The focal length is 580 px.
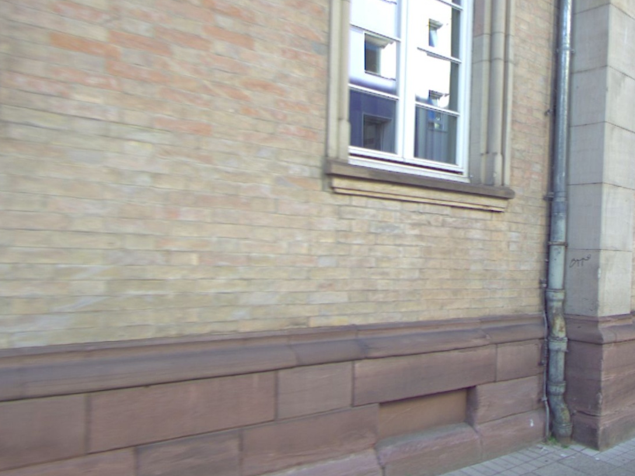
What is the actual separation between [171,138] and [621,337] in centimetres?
337

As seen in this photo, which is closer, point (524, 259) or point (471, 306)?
point (471, 306)

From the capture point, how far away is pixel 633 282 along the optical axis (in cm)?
453

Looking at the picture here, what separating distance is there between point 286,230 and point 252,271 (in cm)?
29

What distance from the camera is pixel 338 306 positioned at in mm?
3245

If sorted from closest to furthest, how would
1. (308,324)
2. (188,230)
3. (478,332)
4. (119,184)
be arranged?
(119,184), (188,230), (308,324), (478,332)

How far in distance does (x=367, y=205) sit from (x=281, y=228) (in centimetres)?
58

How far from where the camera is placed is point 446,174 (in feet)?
11.8

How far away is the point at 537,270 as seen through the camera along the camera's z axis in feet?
14.0

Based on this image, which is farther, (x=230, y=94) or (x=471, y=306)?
(x=471, y=306)

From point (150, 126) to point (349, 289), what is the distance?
52.1 inches

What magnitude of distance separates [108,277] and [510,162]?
2.77 m

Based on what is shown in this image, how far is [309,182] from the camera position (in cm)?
317

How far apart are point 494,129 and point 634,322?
1.85 m

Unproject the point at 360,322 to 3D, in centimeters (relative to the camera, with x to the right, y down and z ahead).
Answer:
(25, 47, 332)

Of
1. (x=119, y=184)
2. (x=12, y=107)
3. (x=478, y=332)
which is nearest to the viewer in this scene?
(x=12, y=107)

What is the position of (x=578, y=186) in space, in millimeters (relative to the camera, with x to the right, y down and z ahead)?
(1985, -383, 4242)

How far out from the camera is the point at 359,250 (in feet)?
10.9

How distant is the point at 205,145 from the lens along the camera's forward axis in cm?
285

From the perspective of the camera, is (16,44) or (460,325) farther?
(460,325)

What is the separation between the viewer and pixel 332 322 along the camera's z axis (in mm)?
3276

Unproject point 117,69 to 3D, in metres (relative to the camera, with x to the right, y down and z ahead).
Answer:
(-0.85, -0.69, 2.65)

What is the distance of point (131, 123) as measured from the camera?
2.65 m
